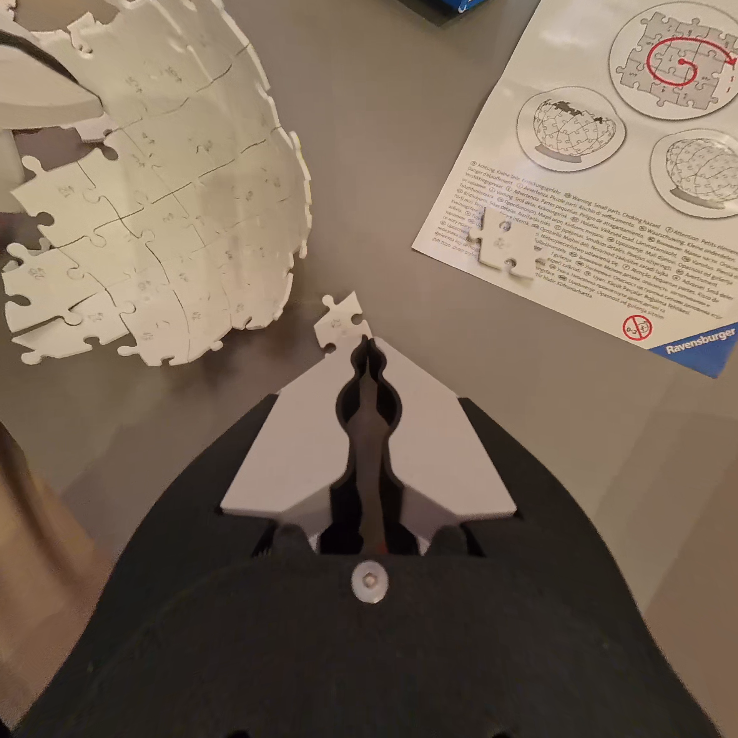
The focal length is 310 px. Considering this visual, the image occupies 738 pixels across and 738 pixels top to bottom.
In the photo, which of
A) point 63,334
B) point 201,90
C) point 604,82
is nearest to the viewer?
point 201,90

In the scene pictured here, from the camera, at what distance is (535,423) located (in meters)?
0.144

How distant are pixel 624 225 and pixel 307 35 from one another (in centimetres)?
20.4

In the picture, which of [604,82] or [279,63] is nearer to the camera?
[604,82]

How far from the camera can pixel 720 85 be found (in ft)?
0.493

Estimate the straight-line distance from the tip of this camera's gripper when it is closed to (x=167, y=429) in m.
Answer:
0.117

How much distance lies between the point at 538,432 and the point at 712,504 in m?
0.074

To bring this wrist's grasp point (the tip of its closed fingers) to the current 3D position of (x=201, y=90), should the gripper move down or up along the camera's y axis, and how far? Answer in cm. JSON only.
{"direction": "up", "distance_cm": 9.0}

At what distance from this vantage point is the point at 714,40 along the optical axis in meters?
0.153

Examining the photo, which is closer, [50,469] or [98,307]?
[98,307]

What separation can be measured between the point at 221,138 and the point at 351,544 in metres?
0.186

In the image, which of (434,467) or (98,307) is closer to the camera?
(434,467)

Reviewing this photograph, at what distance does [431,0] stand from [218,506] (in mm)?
267

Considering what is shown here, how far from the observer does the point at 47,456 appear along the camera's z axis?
16.9 cm

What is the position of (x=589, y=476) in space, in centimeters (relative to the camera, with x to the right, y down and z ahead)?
(9.8, 4.8, 13.8)

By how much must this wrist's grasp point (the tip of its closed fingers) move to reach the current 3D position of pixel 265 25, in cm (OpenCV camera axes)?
(-6.2, -19.0, 3.1)

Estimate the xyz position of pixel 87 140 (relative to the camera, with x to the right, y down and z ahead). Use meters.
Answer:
(-0.168, -0.136, 0.185)

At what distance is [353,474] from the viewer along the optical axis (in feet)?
0.250

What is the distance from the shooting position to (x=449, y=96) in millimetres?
166

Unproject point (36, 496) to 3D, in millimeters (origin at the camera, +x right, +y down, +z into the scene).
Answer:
(-186, 71, 174)

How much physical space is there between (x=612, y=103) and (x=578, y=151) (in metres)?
0.032

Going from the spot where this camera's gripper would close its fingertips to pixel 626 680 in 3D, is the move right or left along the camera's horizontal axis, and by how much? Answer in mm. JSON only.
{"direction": "right", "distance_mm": 33}

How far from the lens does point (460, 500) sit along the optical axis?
6.6 centimetres

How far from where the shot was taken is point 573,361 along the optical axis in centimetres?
14.5

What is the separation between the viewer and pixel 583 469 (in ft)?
0.456

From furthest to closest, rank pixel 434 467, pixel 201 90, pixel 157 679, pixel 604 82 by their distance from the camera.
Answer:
1. pixel 604 82
2. pixel 201 90
3. pixel 434 467
4. pixel 157 679
